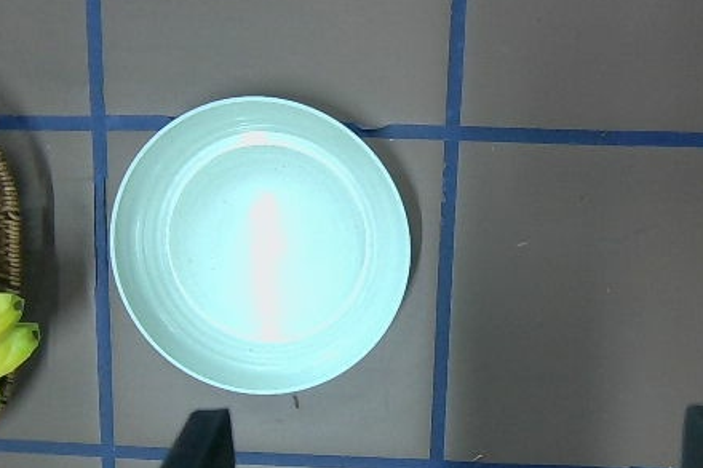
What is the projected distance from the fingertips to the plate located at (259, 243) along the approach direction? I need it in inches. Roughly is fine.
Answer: 14 in
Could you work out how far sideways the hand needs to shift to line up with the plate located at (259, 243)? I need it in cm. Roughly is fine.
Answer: left 12 cm
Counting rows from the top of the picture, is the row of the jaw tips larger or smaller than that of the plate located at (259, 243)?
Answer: larger
